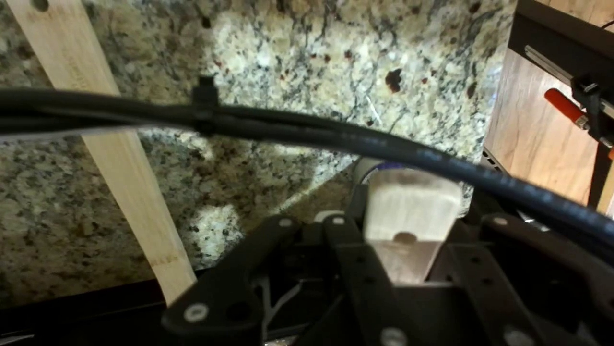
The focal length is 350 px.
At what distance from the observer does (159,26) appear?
6.58 inches

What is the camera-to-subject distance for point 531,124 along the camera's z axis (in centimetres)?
137.2

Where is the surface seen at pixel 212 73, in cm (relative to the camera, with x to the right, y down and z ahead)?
(-5.1, -5.3, 18.5)

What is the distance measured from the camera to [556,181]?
1.62 meters

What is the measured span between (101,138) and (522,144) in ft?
5.22

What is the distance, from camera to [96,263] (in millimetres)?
261

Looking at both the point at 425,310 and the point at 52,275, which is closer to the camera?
the point at 425,310

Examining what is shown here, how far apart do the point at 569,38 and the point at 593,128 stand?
14.1 cm

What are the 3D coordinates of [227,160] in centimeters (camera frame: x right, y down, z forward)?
(-5.1, -0.8, 21.9)

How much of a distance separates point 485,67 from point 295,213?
0.505 feet

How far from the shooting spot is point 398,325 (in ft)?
0.23

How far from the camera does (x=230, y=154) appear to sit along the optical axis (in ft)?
0.71

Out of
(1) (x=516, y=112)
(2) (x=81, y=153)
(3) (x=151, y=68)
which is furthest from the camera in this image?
(1) (x=516, y=112)

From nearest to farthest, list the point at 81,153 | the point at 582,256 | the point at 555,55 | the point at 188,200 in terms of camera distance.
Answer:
1. the point at 582,256
2. the point at 81,153
3. the point at 188,200
4. the point at 555,55

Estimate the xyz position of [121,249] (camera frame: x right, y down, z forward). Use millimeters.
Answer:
(-136, 55, 254)

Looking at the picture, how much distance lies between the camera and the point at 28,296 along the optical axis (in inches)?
10.78

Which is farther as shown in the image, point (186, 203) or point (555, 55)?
point (555, 55)

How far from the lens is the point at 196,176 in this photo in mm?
223

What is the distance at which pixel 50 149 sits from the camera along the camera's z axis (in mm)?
198

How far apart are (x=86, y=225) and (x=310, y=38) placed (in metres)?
0.19

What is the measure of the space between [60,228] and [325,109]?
19.3cm

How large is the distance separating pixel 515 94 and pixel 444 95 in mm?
1292

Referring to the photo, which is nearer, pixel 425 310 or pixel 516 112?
pixel 425 310
